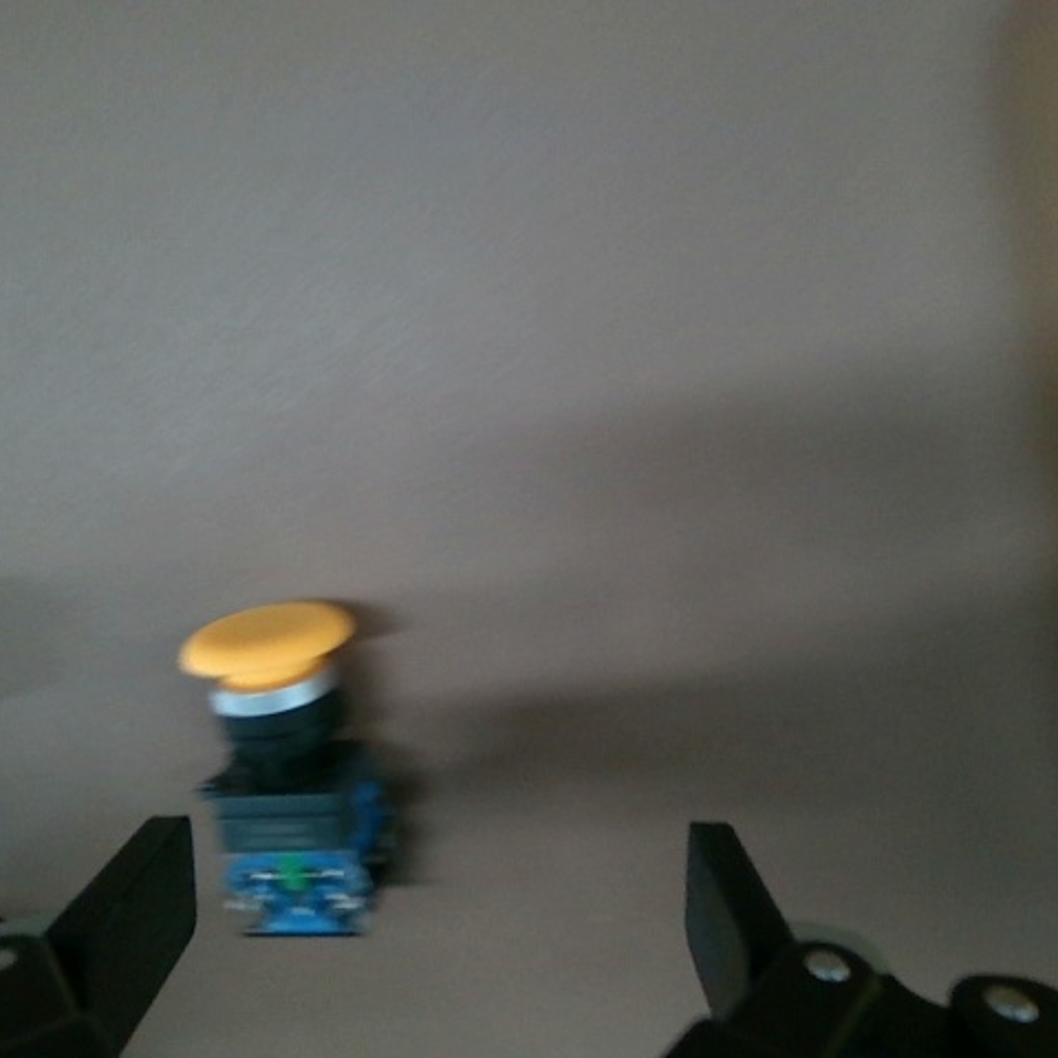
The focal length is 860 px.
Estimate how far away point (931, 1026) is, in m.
0.101
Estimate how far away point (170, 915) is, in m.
0.139
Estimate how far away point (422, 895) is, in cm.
23.7
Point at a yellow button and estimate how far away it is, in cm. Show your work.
Position in the image: (265, 649)
Edge pixels: (182, 666), (352, 628)
Apparent size = √((352 - 182)² + (666 - 628)²) = 174 px
Actual size ≈ 4.0 cm
Depth = focal length · actual size / apparent size = 860 · 4.0 / 174 = 19.8 cm
